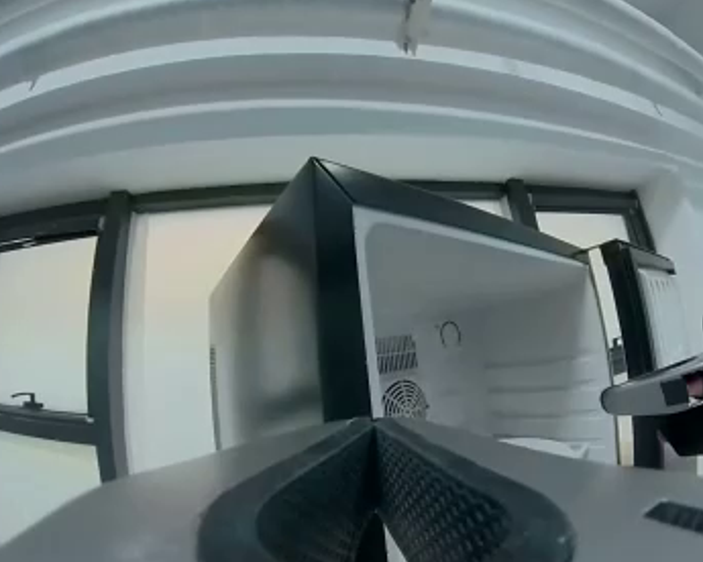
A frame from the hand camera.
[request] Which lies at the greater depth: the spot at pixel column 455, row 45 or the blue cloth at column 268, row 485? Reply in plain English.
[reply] I can't answer that: there isn't a blue cloth in the photo.
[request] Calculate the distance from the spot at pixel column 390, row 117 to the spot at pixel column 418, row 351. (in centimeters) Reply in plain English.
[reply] They're about 82.8 cm apart.
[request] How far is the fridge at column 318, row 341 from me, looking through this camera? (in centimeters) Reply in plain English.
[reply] It's roughly 12.0 cm from the lens.
